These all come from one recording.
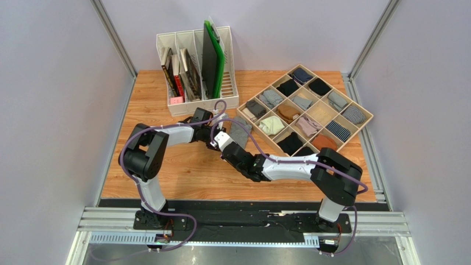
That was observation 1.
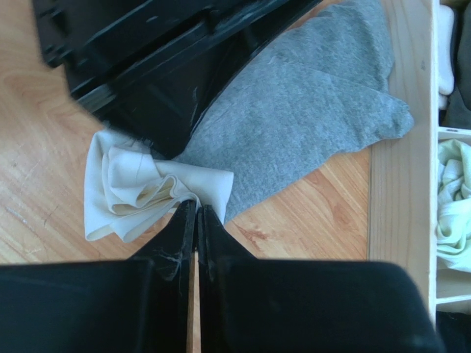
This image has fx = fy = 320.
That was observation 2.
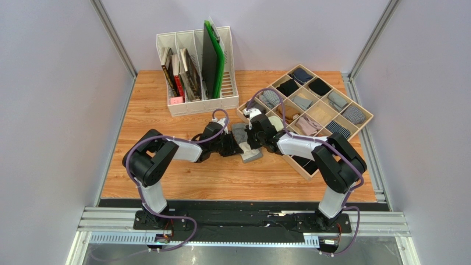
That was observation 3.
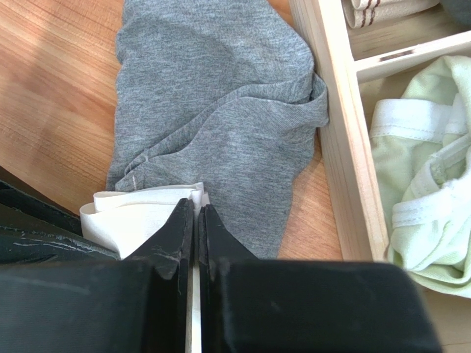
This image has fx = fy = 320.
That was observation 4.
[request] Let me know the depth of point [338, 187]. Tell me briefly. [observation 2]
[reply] Estimated at 9.8 inches.
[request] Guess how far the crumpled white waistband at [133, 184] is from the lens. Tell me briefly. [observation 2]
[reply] Roughly 5.9 inches from the viewpoint.
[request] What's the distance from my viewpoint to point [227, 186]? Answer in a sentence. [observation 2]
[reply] The depth is 6.3 inches.
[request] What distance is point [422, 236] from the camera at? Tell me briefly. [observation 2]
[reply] Approximately 8.6 inches.
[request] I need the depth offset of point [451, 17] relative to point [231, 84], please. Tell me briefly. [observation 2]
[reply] 2.4 inches behind.
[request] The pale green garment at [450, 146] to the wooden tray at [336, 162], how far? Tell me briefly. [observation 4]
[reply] Looks like 1.5 inches.
